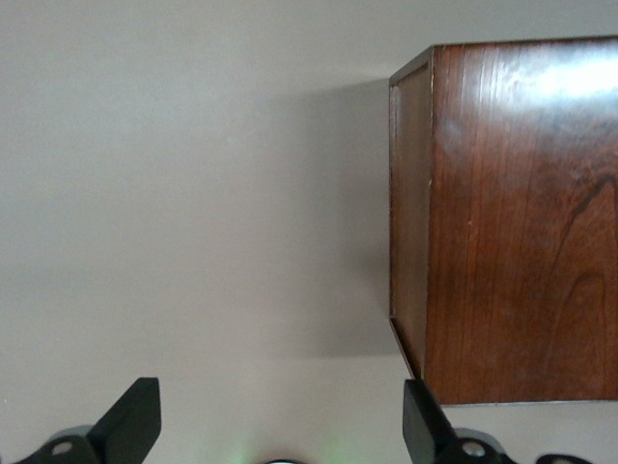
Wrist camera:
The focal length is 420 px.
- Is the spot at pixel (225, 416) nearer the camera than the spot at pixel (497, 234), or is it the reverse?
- The spot at pixel (497, 234)
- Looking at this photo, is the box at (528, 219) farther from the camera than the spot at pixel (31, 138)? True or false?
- False
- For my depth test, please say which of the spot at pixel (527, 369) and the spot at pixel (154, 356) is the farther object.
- The spot at pixel (154, 356)
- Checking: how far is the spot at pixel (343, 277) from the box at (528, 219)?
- 11.4 inches
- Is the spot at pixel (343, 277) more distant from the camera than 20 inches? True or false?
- True
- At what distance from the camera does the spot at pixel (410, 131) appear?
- 17.5 inches
